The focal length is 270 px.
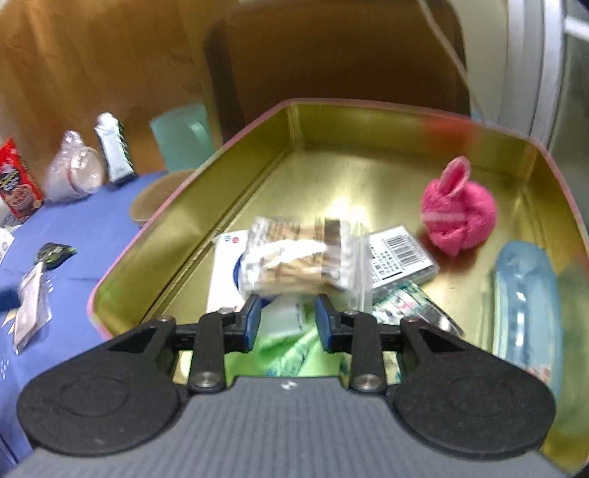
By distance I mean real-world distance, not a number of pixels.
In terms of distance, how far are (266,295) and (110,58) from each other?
0.463 m

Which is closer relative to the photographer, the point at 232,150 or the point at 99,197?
the point at 232,150

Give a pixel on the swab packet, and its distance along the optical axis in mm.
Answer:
[300,257], 143 mm

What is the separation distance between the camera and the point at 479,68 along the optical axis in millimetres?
272

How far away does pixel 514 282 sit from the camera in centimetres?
14.2

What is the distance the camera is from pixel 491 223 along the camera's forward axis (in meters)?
0.164

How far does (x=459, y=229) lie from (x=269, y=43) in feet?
0.984

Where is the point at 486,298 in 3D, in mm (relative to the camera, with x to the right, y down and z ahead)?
(149, 49, 159)

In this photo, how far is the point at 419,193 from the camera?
248 mm

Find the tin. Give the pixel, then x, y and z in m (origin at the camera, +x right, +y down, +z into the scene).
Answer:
(206, 205), at (-0.070, -0.024, 0.230)

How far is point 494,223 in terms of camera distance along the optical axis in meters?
0.165

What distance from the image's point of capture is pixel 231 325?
0.309 feet

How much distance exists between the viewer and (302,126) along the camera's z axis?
313mm

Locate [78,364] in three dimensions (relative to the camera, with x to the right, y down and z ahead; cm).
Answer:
(-5.5, 3.5, 5.0)

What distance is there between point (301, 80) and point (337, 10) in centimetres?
10.8

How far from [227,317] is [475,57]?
0.449 m

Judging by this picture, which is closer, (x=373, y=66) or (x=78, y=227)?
(x=373, y=66)

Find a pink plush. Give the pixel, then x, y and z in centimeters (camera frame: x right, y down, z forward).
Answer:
(458,216), at (12.7, -1.2, 17.3)

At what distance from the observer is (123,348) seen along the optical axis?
2.61 inches

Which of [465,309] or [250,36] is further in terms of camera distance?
[250,36]
